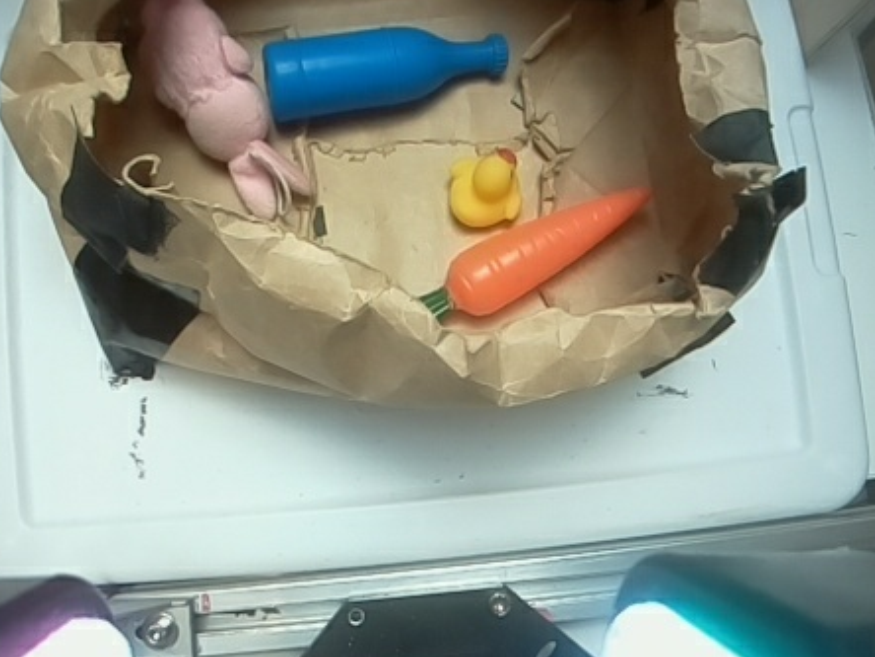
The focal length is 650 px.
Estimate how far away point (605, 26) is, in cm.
29.6
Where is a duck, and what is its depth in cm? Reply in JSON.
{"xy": [481, 194], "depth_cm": 28.4}
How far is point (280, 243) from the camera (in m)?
0.192
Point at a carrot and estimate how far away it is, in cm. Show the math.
Location: (550, 249)
Opposite edges: (450, 296), (649, 196)
Apparent size = sqrt((649 - 450)**2 + (296 - 196)**2) = 223 px
Real size ~ 10.0 cm
Depth = focal length * real size / apparent size = 650 * 10.0 / 223 = 29.1 cm
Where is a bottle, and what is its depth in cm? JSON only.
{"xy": [383, 70], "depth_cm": 27.9}
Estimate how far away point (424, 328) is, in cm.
18.6
